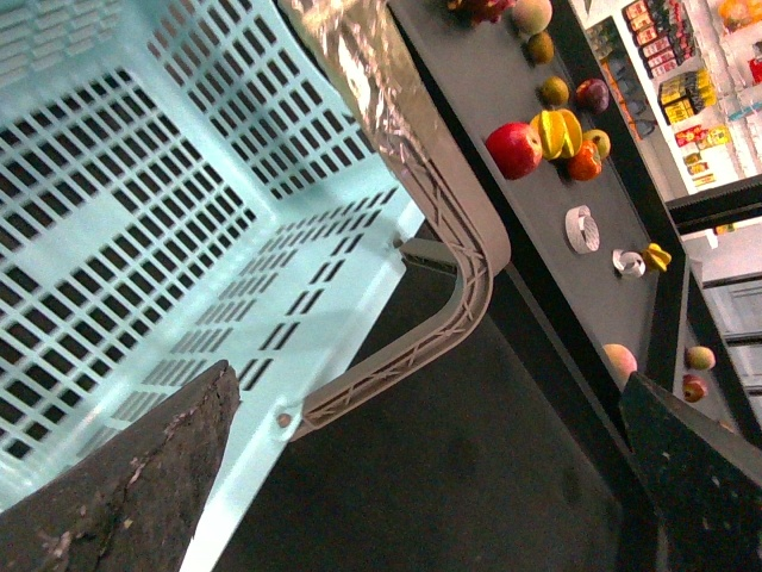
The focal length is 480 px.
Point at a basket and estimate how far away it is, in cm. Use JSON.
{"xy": [203, 207], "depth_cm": 42.7}
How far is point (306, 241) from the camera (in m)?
0.40
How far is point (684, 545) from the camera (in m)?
0.08
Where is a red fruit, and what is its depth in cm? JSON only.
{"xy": [514, 145], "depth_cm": 80.6}
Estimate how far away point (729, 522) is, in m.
0.07
